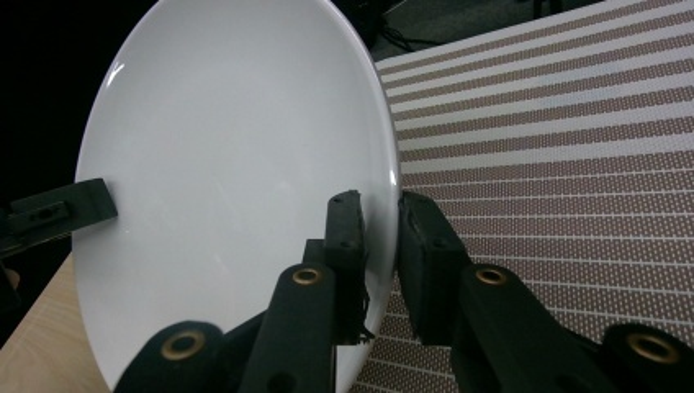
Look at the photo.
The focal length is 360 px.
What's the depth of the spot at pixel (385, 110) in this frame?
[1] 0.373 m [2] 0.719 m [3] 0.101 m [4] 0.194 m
3
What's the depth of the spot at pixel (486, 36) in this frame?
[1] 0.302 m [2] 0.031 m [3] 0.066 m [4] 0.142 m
1
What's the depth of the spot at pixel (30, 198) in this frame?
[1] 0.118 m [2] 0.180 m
2
